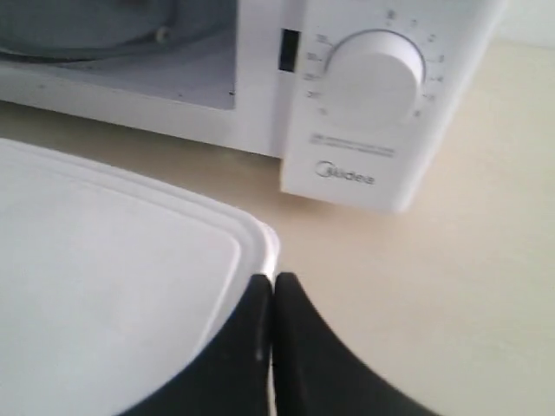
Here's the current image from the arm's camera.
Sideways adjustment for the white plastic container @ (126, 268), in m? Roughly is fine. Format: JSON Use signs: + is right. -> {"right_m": -0.09}
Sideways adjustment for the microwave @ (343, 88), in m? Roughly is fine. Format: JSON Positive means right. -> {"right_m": 0.03}
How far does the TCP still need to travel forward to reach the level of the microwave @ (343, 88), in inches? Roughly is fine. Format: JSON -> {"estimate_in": 4}
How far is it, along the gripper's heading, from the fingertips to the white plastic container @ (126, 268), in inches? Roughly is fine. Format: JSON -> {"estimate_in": 5}
